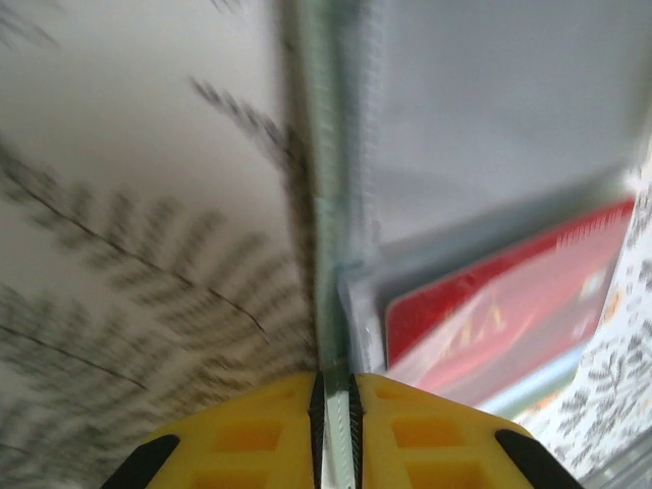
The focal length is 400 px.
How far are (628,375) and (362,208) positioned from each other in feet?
0.709

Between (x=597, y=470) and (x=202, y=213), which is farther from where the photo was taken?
(x=597, y=470)

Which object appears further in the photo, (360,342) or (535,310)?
(535,310)

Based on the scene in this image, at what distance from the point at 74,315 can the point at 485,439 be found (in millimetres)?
69

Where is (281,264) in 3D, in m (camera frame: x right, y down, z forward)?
(-0.010, 0.004, 0.081)

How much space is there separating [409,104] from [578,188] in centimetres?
7.5

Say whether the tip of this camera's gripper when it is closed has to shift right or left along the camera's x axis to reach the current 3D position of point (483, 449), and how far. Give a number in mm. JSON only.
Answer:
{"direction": "right", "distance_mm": 21}

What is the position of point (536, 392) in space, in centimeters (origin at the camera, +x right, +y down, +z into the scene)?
(8.1, 5.8, 15.5)

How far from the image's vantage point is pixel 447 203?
9.7 cm

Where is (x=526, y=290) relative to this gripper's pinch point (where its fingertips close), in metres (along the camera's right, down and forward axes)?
(0.053, -0.022, 0.017)

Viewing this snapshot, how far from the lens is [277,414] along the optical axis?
71 mm

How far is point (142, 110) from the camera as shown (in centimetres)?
5.9

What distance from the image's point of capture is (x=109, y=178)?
0.060 metres

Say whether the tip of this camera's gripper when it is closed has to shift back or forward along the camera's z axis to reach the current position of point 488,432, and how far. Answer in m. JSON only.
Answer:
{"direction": "back", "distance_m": 0.031}

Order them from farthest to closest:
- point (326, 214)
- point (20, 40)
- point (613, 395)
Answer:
point (613, 395), point (326, 214), point (20, 40)

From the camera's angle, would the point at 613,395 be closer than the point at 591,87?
No

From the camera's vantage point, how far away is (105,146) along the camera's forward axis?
0.058m

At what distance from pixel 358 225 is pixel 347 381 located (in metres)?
0.042

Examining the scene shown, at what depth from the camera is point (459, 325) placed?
0.335 feet

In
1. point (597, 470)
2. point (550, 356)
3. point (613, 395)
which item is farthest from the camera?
point (597, 470)

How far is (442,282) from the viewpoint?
0.306 feet

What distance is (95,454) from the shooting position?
77mm

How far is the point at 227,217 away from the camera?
72 millimetres

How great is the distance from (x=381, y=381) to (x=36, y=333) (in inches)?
2.49

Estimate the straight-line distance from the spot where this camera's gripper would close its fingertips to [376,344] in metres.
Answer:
0.014

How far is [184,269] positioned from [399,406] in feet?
0.153

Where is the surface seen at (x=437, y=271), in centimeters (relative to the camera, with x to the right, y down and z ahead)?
(2.7, 0.7, 10.1)
